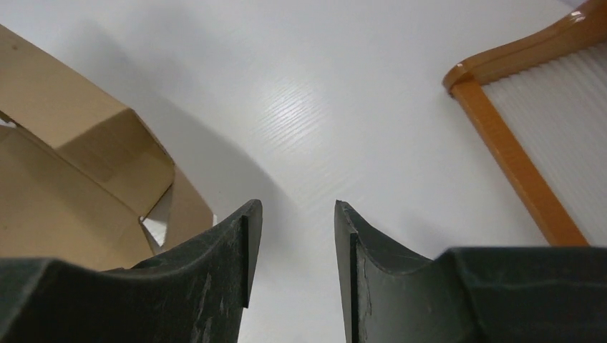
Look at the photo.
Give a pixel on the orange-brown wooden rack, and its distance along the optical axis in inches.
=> (502, 146), 10 in
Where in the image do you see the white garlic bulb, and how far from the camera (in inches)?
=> I can't find the white garlic bulb in this picture.
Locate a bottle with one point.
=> There isn't a bottle in this view.
